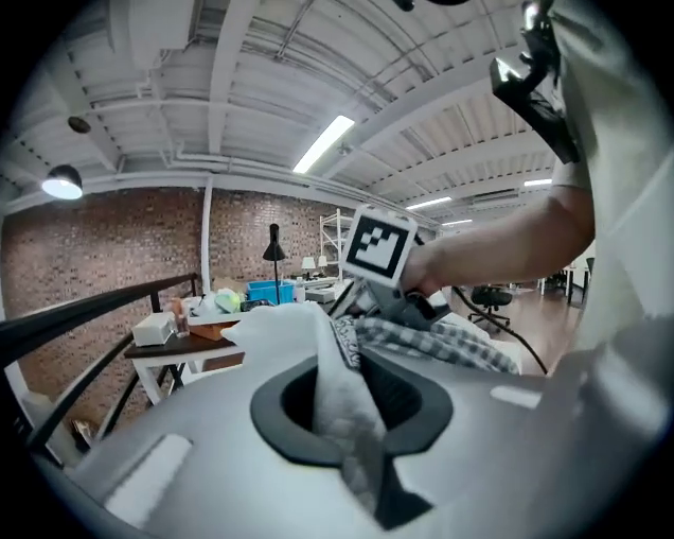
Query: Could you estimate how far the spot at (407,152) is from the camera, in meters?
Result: About 2.343 meters
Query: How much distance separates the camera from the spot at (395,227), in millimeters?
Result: About 142 millimeters
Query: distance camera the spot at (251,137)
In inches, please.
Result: About 72.2 inches
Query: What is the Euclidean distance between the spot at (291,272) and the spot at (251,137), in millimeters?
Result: About 2379 millimeters
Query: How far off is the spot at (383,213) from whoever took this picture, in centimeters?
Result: About 14.5 centimeters
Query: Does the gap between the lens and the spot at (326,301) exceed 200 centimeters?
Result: No
